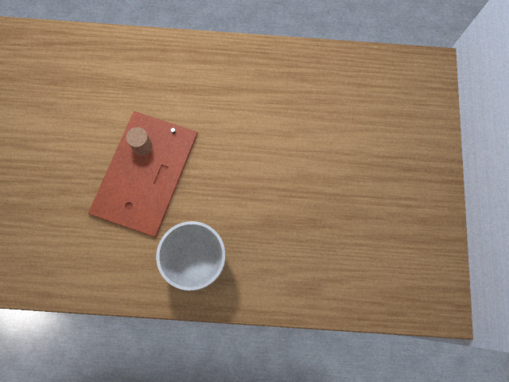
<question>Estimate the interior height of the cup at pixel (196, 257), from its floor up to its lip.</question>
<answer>0.070 m</answer>
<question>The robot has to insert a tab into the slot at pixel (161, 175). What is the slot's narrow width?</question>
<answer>0.013 m</answer>
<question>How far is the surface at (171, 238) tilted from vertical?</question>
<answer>6°</answer>
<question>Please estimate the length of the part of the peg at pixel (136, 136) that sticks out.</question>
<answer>0.042 m</answer>
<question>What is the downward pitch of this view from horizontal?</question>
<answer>75°</answer>
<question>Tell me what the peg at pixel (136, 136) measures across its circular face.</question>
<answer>0.033 m</answer>
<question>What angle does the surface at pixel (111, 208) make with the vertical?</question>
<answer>90°</answer>
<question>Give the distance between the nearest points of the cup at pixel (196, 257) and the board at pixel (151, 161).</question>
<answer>0.034 m</answer>
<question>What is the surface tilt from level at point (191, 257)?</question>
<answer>0°</answer>
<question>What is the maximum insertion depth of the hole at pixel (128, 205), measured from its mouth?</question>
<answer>0.006 m</answer>
